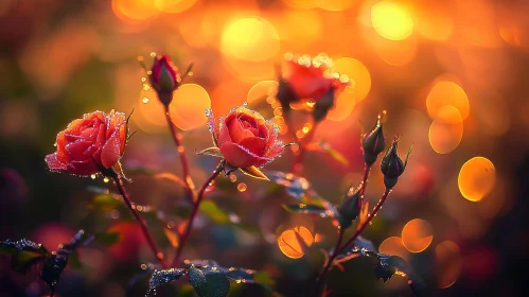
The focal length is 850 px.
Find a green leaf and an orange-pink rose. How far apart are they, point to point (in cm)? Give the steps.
Green leaf: pixel (59, 260), depth ≈ 48.5 cm
Orange-pink rose: pixel (90, 144), depth ≈ 47.5 cm
Gap across the image ≈ 6.9 cm
Depth gap = 48.5 - 47.5 = 1.0 cm
Straight-line distance = √(gap across the image² + depth gap²) = √(6.9² + 1.0²) = 7.0 cm
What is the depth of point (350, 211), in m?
0.51
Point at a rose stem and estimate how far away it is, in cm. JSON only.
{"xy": [194, 214], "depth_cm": 54.9}
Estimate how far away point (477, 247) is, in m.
0.78
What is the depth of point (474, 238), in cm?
79.2
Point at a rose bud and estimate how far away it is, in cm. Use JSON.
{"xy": [244, 141], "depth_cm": 47.9}
